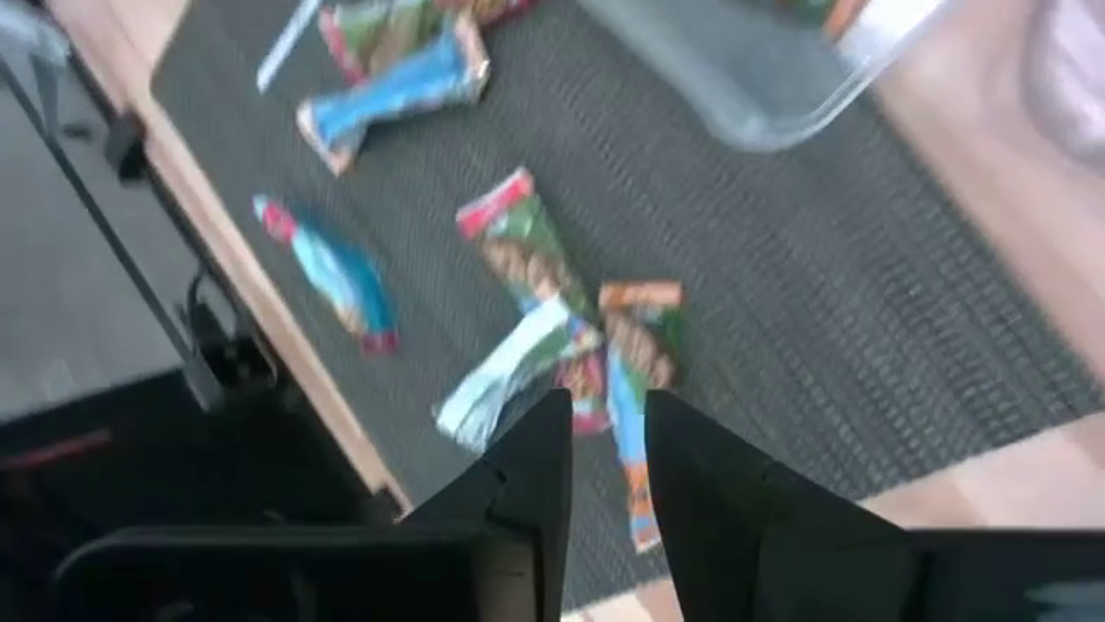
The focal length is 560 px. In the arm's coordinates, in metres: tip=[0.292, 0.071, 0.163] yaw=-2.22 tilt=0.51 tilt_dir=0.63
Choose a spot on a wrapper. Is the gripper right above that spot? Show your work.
Wrapper: at (639, 304)
Spot straight below the gripper: (756, 283)
Offset right in the picture: about -0.053 m
Offset up in the picture: about -0.013 m
Picture right, in the arm's axes = (cos(yaw), sin(yaw)) = (cos(-2.22), sin(-2.22)) = (-0.605, -0.797)
Picture up, in the arm's axes = (-sin(yaw), cos(yaw)) = (0.797, -0.605)
Move = offset right * picture right + offset up * picture up = -0.053 * (-0.605, -0.797) + (-0.013) * (0.797, -0.605) = (0.022, 0.050) m
Target = tip + move = (0.292, 0.071) + (0.022, 0.050) = (0.314, 0.121) m
Length of the move = sqrt(0.022^2 + 0.050^2) = 0.055 m
Lined up (within 0.02 m)? 0.055 >= 0.02, so no
